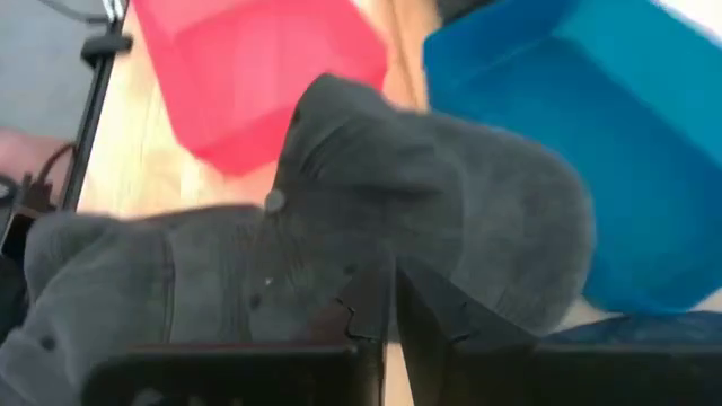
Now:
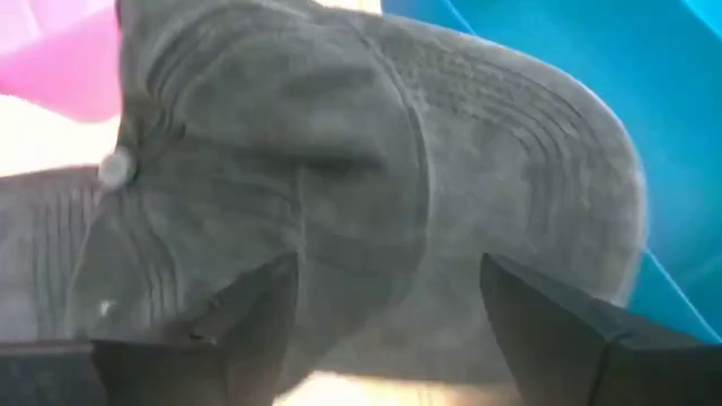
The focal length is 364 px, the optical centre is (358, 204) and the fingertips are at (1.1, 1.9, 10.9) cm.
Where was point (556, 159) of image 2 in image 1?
[540, 194]
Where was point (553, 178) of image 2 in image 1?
[538, 205]
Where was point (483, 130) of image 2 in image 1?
[495, 177]
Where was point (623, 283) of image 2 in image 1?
[583, 266]
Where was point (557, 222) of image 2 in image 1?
[541, 229]
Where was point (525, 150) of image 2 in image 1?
[520, 188]
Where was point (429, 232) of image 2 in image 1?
[464, 235]
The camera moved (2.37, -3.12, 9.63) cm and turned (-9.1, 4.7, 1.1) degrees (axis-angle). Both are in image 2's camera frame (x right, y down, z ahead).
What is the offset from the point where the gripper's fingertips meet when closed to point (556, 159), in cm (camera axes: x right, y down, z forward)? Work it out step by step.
Match in image 1: (540, 194)
Lens distortion: small
With the camera's turn undone = (540, 194) rotated by (9.1, -4.7, -1.1) degrees = (506, 134)
Shift in x = 506 - 556 = -50 px
Pixels from centre = 506 - 358 = 148 px
Depth = (focal length × move right - pixels from centre × move ahead) / shift = (364 × 2.37 - 148 × 9.63) / (-50) = (862.68 - 1425.24) / (-50) = -562.56 / (-50) = 11.3 cm
Right of the camera = (x - centre x) × depth / focal length = (556 - 358) × 11.3 / 364 = 6.1 cm
Down from the camera = (y - centre y) × depth / focal length = (159 - 204) × 11.3 / 364 = -1.4 cm
From the fingertips = (right, down, depth) - fingertips = (6.1, -1.4, 11.3) - (1.1, 1.9, 10.9) = (5.0, -3.3, 0.4) cm
Between the fingers? no
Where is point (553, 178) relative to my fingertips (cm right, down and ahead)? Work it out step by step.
Match in image 1: (538, 205)
Lens distortion: small
With the camera's turn undone = (538, 205) rotated by (9.1, -4.7, -1.1) degrees = (504, 145)
Shift in x = 504 - 553 = -49 px
Pixels from centre = 504 - 358 = 146 px
Depth = (focal length × move right - pixels from centre × move ahead) / shift = (364 × 2.37 - 146 × 9.63) / (-49) = (862.68 - 1405.98) / (-49) = -543.3 / (-49) = 11.1 cm
Right of the camera = (x - centre x) × depth / focal length = (553 - 358) × 11.1 / 364 = 5.9 cm
Down from the camera = (y - centre y) × depth / focal length = (178 - 204) × 11.1 / 364 = -0.8 cm
From the fingertips = (right, down, depth) - fingertips = (5.9, -0.8, 11.1) - (1.1, 1.9, 10.9) = (4.8, -2.7, 0.2) cm
Between the fingers? no
